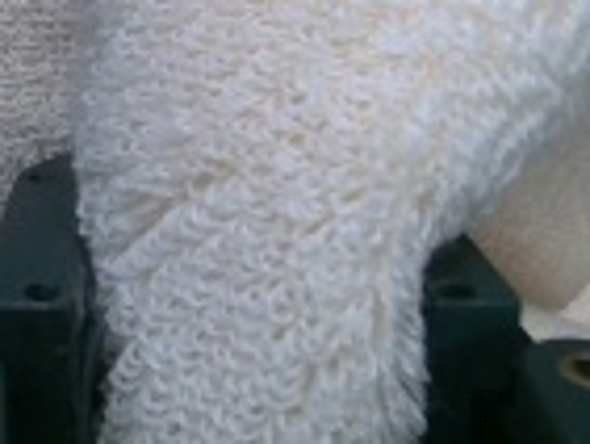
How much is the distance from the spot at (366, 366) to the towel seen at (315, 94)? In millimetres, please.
25 millimetres

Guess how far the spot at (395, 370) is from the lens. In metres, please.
0.080 metres

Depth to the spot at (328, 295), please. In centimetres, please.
8.0 centimetres

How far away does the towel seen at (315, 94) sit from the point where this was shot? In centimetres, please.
8.5 centimetres

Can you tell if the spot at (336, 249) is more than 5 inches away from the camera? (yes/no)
no

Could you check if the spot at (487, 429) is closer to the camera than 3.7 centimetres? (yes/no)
no

